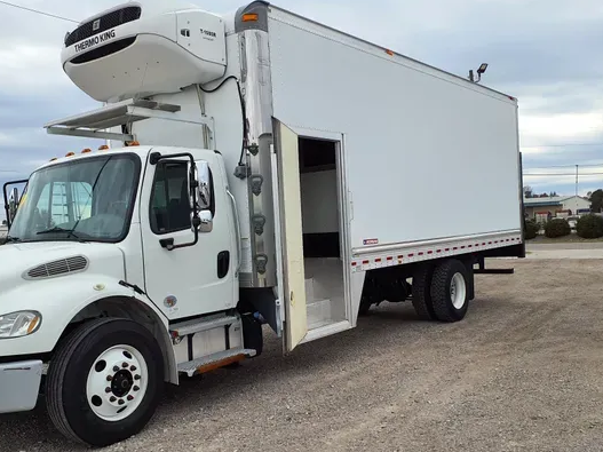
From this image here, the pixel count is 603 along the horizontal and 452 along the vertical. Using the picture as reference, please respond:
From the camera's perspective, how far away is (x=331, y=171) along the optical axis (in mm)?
8167

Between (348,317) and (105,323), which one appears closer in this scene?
(105,323)

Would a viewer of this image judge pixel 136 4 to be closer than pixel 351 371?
Yes

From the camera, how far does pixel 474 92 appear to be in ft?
34.7

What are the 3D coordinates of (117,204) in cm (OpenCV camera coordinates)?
(-161, -19, 538)

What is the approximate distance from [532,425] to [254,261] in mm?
2894

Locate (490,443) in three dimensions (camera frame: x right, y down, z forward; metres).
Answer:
(1.40, 1.62, 4.65)

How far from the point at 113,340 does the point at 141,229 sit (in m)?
1.01

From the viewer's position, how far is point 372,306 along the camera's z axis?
496 inches

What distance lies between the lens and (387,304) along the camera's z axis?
12.9 m

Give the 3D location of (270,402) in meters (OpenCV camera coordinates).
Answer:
(-0.30, 1.69, 5.90)

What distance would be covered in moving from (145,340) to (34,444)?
1.23 metres

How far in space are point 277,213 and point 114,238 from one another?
5.53 ft

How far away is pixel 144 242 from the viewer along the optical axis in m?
5.34

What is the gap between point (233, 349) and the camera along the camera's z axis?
6194 mm

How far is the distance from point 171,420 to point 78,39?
401cm

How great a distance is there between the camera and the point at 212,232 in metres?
5.93

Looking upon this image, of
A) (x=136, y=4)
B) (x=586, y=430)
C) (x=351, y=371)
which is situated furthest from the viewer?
(x=351, y=371)

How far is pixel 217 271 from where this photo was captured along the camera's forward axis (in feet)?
19.7

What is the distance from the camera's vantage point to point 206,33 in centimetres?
619

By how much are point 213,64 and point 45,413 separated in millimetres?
3765

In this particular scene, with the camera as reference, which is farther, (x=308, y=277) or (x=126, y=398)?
(x=308, y=277)

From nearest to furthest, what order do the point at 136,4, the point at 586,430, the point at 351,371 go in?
the point at 586,430, the point at 136,4, the point at 351,371
